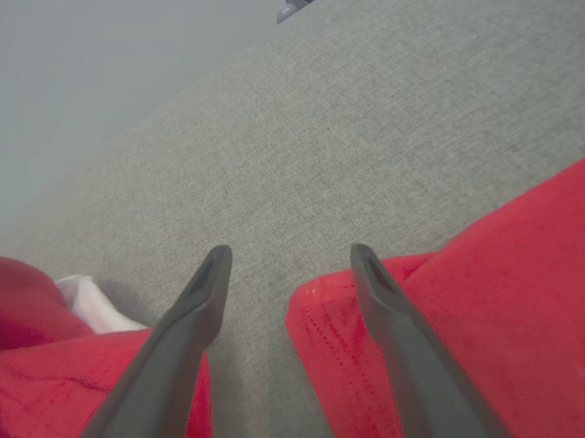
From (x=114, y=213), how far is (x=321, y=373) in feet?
0.570

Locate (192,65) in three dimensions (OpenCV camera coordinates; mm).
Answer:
(-161, -249, 492)

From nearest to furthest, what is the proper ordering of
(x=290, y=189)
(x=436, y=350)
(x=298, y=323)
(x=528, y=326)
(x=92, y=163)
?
(x=436, y=350)
(x=528, y=326)
(x=298, y=323)
(x=290, y=189)
(x=92, y=163)

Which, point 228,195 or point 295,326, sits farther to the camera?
point 228,195

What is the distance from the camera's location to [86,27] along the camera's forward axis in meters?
0.406

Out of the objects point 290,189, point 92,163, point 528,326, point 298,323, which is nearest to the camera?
point 528,326

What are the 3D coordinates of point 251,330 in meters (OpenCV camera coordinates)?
(-0.017, 0.047, 0.126)

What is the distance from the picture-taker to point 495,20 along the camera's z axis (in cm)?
15.2

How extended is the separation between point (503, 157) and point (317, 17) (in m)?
0.172

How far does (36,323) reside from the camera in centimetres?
11.4

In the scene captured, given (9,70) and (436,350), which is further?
(9,70)

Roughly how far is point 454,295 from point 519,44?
0.130 metres

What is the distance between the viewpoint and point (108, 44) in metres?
0.431

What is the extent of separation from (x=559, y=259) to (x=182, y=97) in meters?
0.255

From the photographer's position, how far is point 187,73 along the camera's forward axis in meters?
0.493

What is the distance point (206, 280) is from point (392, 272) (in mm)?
66

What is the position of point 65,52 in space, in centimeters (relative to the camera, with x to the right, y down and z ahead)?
(-31.7, -23.5, 41.8)

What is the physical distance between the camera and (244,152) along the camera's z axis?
0.178 m

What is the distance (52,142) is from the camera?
0.505 meters

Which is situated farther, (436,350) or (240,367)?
(240,367)

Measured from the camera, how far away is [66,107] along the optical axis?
0.471 m

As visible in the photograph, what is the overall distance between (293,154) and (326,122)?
0.99 inches

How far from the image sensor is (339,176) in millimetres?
144
